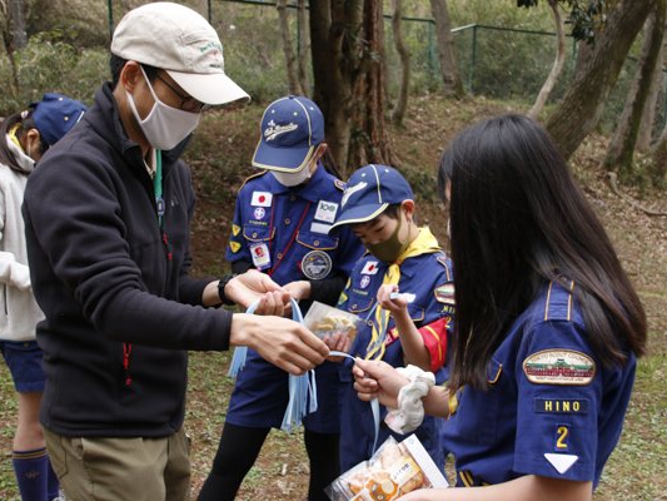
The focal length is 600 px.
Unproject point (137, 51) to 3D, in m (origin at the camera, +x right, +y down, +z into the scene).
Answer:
(-0.60, -0.60, 1.83)

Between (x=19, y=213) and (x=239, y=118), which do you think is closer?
(x=19, y=213)

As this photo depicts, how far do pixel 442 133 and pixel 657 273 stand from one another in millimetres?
5111

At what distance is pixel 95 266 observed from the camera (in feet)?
5.31

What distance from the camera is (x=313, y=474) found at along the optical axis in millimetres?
3095

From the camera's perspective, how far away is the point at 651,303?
857 centimetres

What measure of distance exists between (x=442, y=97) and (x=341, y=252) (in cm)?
1331

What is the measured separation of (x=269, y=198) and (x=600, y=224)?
192 centimetres

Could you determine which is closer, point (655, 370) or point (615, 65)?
point (655, 370)

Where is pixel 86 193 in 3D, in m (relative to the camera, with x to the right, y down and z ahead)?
(-0.69, -0.16, 1.68)

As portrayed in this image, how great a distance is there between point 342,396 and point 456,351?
1.38 meters

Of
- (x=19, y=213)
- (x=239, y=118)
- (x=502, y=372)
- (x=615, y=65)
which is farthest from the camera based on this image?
(x=239, y=118)

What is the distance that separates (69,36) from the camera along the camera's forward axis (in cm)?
1297

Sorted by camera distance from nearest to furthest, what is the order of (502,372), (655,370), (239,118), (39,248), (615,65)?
(502,372) < (39,248) < (655,370) < (615,65) < (239,118)

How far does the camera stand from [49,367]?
1851mm

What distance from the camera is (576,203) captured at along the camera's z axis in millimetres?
1515

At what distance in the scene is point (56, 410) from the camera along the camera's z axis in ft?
5.94

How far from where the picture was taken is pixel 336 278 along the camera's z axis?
3.11 m

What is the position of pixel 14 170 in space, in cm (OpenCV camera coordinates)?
(-160, -40, 303)

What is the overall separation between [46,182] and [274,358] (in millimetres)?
809

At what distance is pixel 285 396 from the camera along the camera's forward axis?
118 inches

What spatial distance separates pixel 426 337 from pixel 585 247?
1.05 m

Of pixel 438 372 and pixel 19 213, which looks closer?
pixel 438 372
